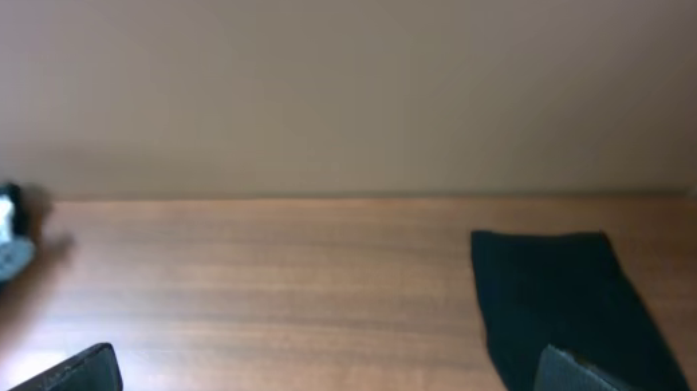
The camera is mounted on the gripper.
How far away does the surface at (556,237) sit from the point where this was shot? approximately 65.1 cm
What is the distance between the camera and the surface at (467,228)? approximately 67.5 cm
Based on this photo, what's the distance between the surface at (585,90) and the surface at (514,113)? approximately 8.6 cm
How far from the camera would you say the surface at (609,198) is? approximately 70.0 cm
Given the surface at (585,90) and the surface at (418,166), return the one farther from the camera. the surface at (418,166)
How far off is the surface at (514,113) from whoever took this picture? approximately 58.7 cm
